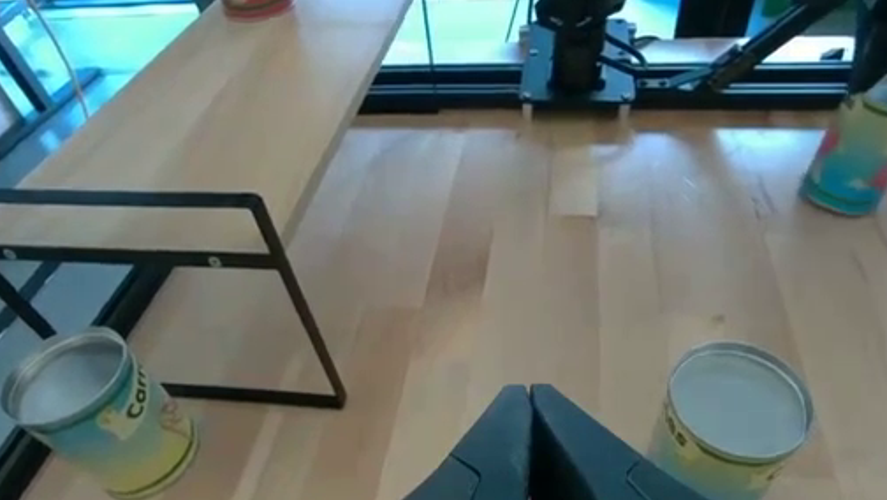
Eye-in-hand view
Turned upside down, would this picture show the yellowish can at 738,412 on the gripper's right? No
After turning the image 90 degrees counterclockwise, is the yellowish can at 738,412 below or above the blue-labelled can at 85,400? Above
